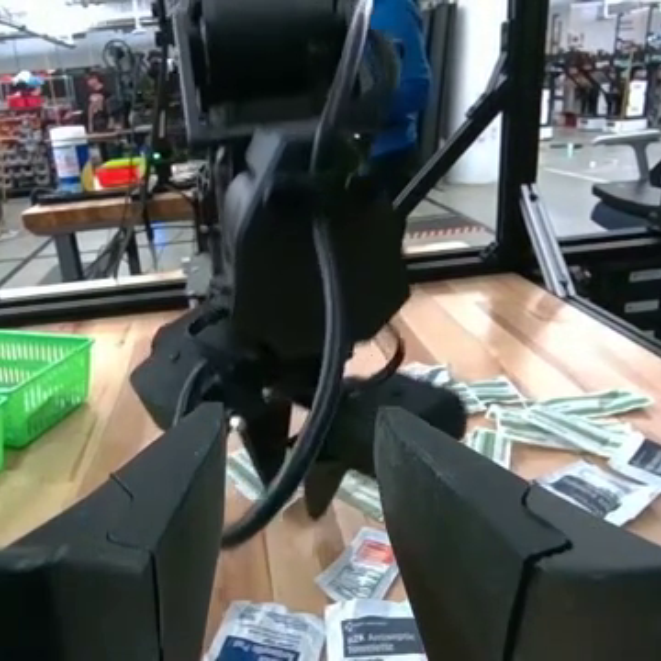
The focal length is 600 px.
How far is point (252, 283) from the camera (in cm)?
20.6
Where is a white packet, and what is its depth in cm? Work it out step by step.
Pixel: (263, 632)
Edge pixels: (217, 630), (324, 630)
Apparent size = 324 - 217 = 107 px
Real size ≈ 5.3 cm
Distance from the camera = focal length * real size / apparent size = 600 * 5.3 / 107 = 29.7 cm
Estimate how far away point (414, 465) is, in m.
0.087
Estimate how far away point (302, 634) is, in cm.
28.9
